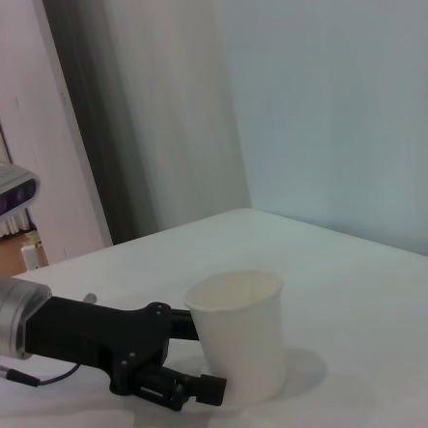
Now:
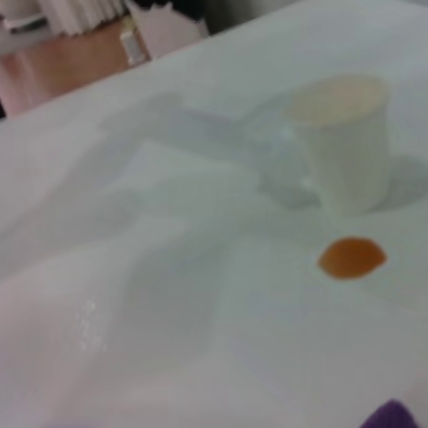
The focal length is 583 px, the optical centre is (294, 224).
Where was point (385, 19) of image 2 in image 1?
[282, 235]
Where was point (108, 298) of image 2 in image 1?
out of view
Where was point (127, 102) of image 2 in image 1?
hidden
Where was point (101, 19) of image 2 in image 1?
[4, 233]
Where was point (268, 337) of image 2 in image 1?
out of view
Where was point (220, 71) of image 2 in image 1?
[124, 272]
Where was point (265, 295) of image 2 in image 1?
out of view
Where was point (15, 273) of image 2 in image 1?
out of view
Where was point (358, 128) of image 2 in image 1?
[255, 314]
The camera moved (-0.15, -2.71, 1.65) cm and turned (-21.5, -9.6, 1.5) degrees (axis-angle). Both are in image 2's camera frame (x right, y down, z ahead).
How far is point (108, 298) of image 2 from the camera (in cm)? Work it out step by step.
Same point in image 1: out of view, so can't triangulate
Estimated depth: about 41.1 cm
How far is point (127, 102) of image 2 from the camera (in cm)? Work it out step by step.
Same point in image 1: hidden, so can't triangulate
Estimated depth: about 69.1 cm
